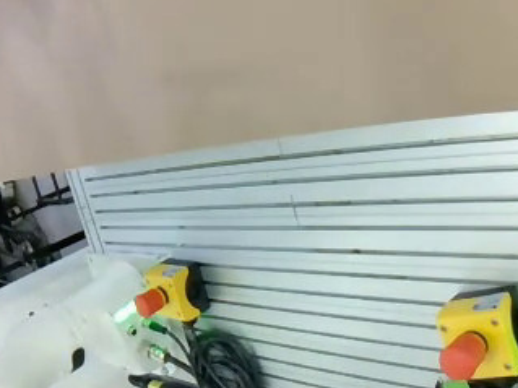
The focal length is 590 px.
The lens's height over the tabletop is 38.5 centimeters.
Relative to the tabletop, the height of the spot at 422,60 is 0.0 centimeters.
